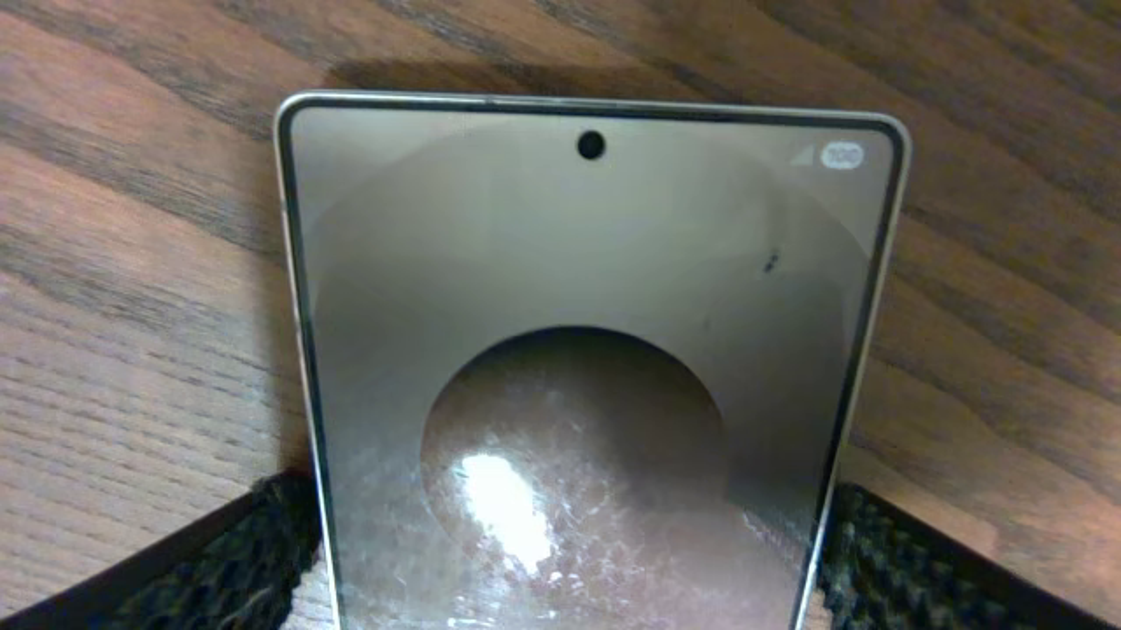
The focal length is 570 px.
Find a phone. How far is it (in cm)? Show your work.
Position in the image: (585, 265)
Edges: (301, 359), (860, 364)
Span in the image = √((860 - 301)² + (364 - 359)²) = 559 px
Actual span ≈ 8.4 cm
Depth = focal length × actual span / span in the image = 570 × 8.4 / 559 = 8.6 cm
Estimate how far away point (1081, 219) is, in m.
0.08
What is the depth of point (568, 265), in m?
0.08
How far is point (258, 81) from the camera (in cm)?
7.4
